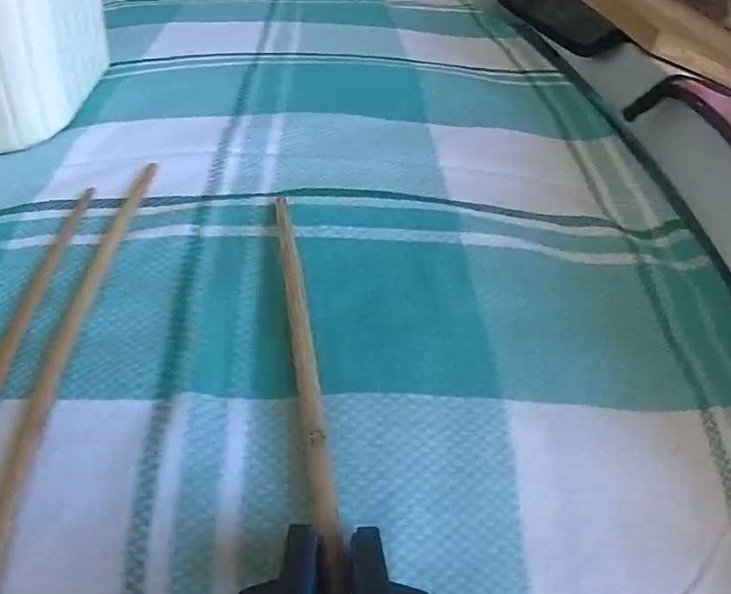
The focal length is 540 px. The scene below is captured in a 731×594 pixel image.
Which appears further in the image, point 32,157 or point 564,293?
point 32,157

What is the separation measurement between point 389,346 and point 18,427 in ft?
0.37

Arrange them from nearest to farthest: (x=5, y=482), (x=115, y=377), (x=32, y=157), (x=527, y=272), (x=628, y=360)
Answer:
(x=5, y=482) < (x=115, y=377) < (x=628, y=360) < (x=527, y=272) < (x=32, y=157)

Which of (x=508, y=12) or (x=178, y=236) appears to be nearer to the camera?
(x=178, y=236)

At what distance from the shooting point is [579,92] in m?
0.32

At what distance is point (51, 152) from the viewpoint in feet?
0.75

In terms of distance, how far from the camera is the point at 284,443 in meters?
0.14

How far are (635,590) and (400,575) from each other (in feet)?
0.21

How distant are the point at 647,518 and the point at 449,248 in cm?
11.6

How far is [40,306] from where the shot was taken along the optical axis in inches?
6.29

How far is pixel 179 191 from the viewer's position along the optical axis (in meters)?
0.21

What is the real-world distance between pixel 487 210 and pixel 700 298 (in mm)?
98

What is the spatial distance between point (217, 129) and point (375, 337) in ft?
0.47

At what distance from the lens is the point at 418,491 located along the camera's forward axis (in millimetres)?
130

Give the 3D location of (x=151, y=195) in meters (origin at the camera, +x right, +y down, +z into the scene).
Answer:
(-0.085, -0.044, 0.206)

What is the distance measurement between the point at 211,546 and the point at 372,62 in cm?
30.3

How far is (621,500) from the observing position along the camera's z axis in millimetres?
134

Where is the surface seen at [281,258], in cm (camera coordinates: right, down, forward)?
(-2.9, -1.3, 18.5)

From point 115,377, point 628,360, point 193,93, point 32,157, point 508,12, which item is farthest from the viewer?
point 508,12

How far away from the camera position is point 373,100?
0.28 m

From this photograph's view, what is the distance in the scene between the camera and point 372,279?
182mm

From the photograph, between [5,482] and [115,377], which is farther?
[115,377]

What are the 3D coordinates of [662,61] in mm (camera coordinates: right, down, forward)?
(168, -142, 256)
